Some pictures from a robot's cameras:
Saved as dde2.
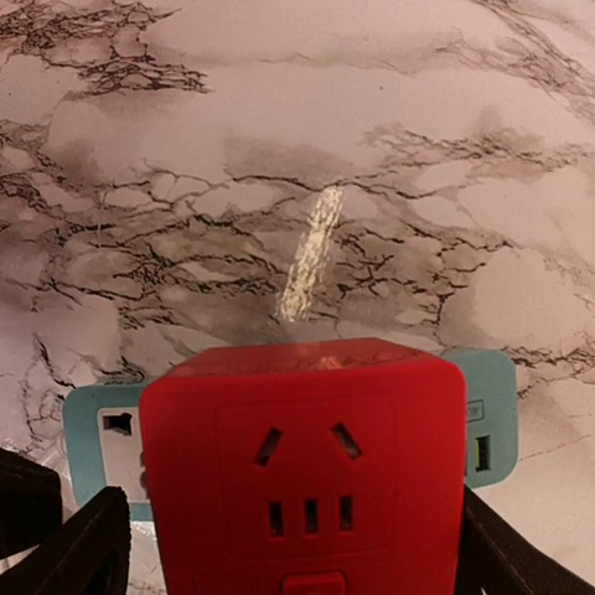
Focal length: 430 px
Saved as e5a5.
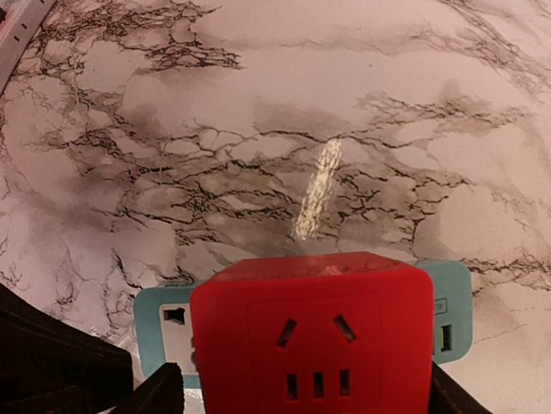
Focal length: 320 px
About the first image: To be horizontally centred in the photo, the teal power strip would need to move left.
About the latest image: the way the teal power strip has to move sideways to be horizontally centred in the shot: left.
